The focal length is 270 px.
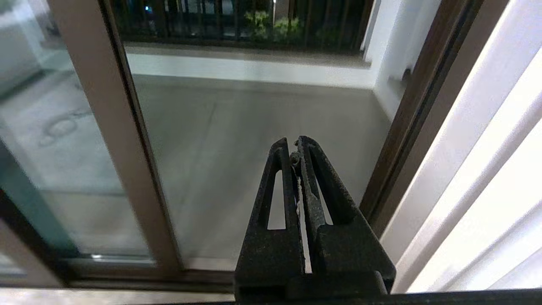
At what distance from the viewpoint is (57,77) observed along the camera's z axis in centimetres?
49.6

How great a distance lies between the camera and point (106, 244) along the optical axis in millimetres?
935

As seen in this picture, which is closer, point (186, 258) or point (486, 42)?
point (486, 42)

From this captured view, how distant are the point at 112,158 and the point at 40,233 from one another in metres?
0.553

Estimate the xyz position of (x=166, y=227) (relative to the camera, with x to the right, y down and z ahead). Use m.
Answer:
(-0.312, 0.213, 0.792)

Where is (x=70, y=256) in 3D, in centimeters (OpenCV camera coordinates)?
(-75.7, 38.1, 100.2)

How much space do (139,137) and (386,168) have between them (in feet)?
1.945

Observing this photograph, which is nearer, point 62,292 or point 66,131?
point 66,131

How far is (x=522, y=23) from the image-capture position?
0.362 m

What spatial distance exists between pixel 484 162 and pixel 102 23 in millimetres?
668

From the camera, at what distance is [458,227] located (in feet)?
1.789

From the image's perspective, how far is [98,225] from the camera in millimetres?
851

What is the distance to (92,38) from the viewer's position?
17.61 inches

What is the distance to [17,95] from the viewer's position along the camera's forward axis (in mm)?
524

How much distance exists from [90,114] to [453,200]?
75.2cm

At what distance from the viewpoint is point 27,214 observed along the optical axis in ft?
2.714

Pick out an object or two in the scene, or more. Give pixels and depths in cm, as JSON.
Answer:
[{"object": "jamb", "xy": [419, 106], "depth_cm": 55.4}]

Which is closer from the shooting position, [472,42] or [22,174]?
[472,42]
